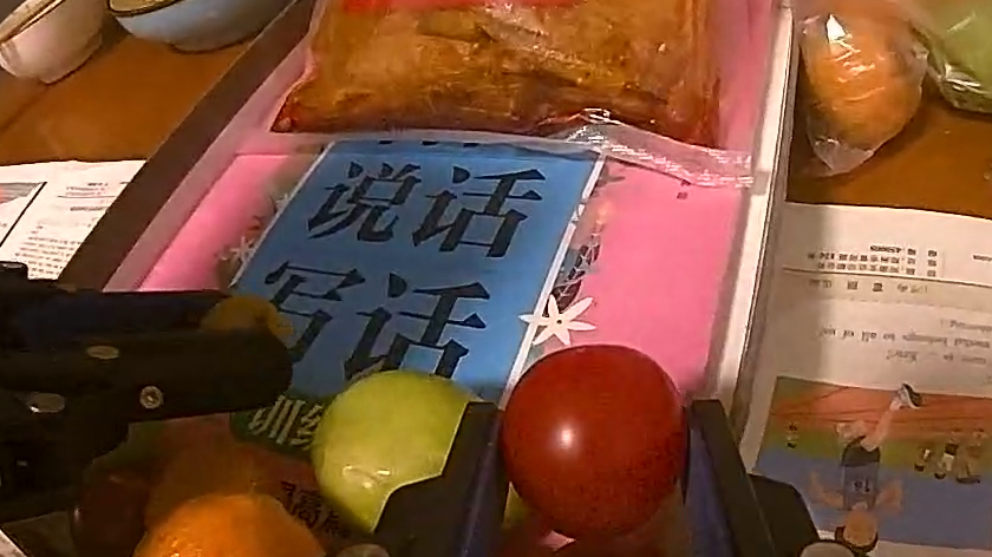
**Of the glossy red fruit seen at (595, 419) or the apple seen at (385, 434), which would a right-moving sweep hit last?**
the glossy red fruit

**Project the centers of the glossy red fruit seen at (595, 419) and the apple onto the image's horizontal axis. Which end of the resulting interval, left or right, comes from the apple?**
left

